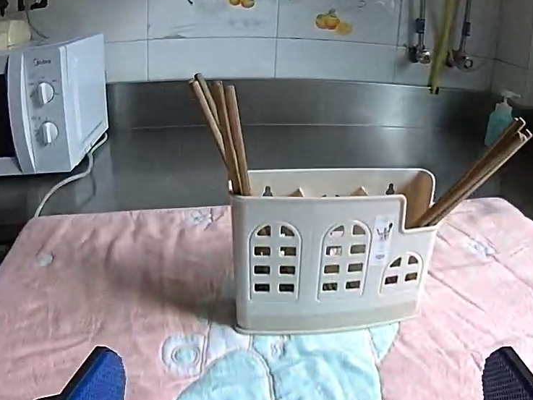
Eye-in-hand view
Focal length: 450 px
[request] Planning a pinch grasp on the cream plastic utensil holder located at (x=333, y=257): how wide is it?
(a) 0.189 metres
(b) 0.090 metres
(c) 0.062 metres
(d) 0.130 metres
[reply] a
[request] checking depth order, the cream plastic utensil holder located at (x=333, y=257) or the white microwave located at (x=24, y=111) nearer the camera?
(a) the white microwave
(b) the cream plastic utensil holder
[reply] b
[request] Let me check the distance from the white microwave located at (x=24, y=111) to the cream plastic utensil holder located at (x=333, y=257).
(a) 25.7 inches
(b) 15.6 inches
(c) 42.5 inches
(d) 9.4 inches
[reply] a
